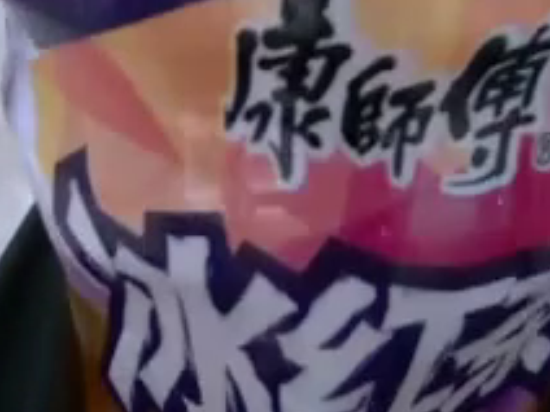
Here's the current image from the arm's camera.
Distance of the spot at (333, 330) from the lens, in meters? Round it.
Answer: About 0.07 meters from the camera.
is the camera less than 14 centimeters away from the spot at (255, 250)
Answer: yes
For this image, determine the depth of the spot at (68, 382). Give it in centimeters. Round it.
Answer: About 9 centimeters.
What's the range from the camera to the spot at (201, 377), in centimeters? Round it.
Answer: The camera is 7 centimeters from the spot at (201, 377).
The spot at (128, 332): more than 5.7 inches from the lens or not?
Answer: no
